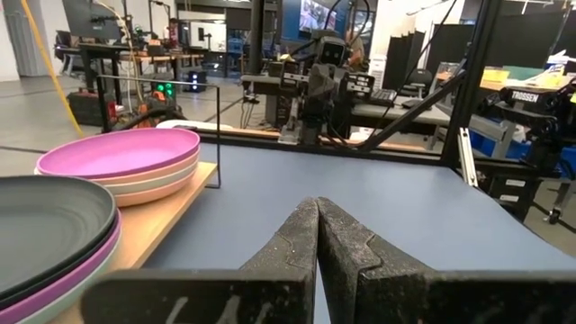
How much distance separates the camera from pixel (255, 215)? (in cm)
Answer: 44.2
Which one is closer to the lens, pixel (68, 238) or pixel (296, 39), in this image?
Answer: pixel (68, 238)
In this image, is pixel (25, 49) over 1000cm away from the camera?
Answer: No.
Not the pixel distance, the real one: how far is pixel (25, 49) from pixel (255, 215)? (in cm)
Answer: 654.7
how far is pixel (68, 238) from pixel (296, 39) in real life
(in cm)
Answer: 103.6
